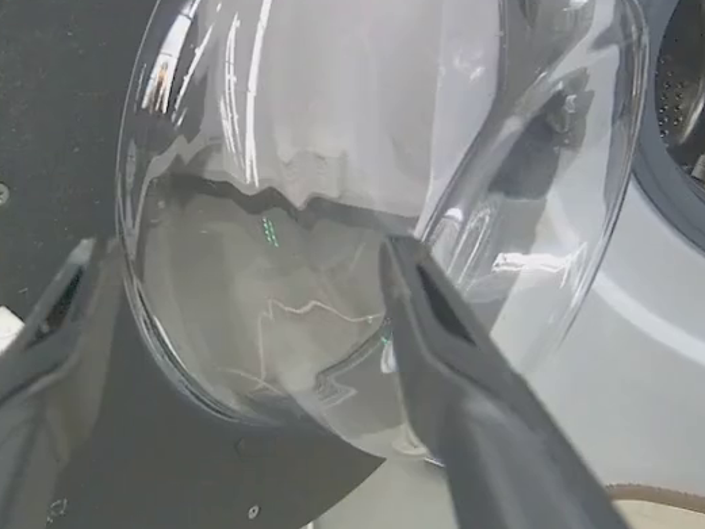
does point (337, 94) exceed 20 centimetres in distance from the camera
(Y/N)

Y

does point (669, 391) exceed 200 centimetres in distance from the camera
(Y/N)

N

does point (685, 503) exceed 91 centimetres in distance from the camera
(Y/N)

N

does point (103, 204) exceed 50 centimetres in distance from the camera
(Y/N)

N

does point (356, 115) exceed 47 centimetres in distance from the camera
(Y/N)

N

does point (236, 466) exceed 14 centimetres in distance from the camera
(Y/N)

Y

